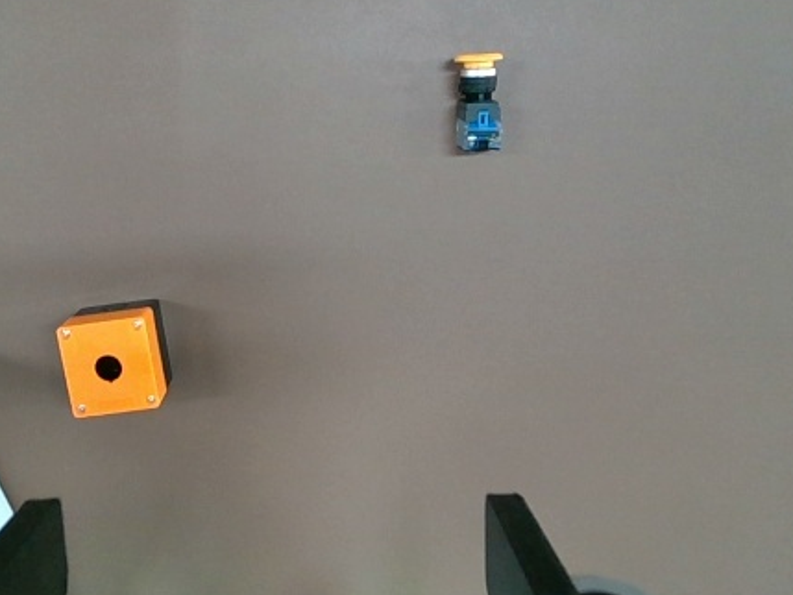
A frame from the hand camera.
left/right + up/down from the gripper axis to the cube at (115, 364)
It's 15.4 cm to the left and 8.4 cm down.
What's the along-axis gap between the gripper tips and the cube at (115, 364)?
41.4 cm along the approach axis.
